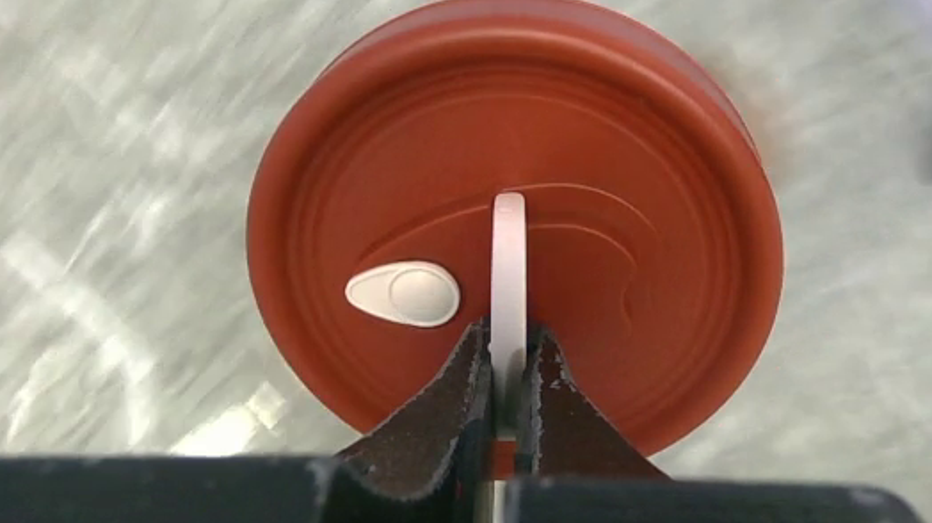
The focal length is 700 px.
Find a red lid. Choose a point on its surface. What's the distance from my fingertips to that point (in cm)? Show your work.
Where the fingertips would meet: at (517, 340), depth ≈ 14.9 cm
Red lid: at (545, 96), depth ≈ 12.8 cm
Ahead = object depth - fingertip depth = 12.8 - 14.9 = -2.1 cm
Right of the fingertips ≈ 0.6 cm
Down from the fingertips ≈ -4.7 cm
Straight-line distance = √(ahead² + right² + down²) = √((-2.1)² + 0.6² + (-4.7)²) = 5.2 cm
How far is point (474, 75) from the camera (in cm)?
12.7
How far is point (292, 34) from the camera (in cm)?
44.2
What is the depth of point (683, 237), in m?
0.140
